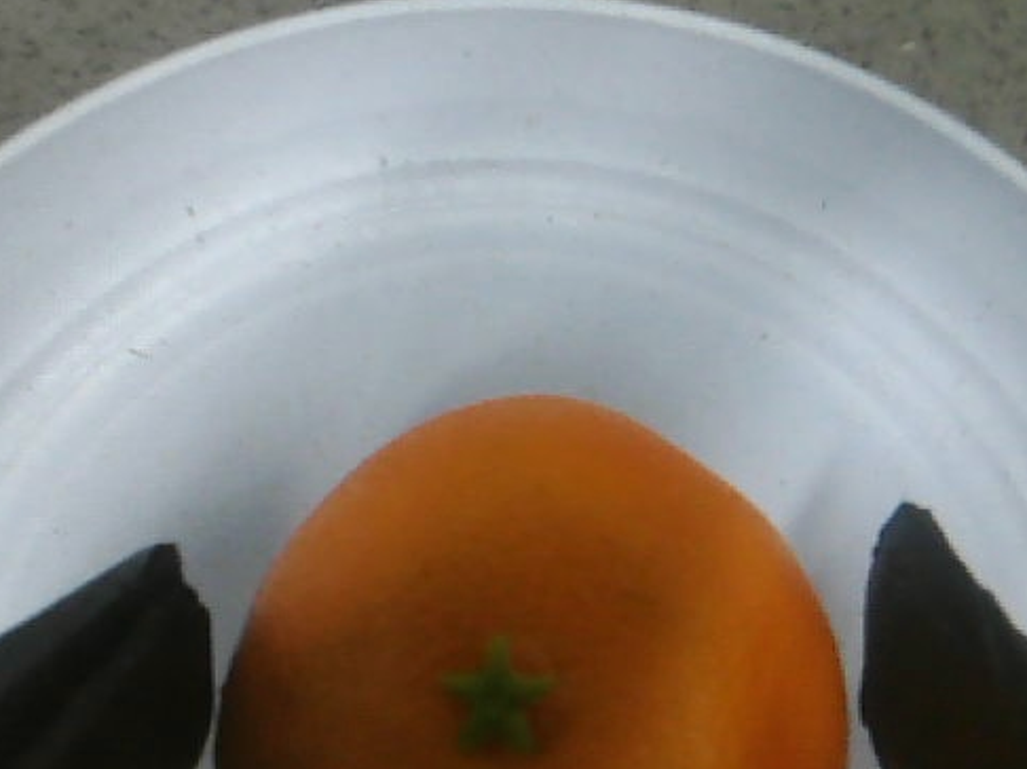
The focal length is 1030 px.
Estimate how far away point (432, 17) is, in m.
0.161
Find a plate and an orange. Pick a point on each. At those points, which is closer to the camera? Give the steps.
Plate: at (582, 239), depth ≈ 17.3 cm
Orange: at (529, 683), depth ≈ 10.1 cm
Comparison: 10.1 < 17.3
Closer to the camera: orange
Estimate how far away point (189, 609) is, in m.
0.098
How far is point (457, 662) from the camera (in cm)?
10.3
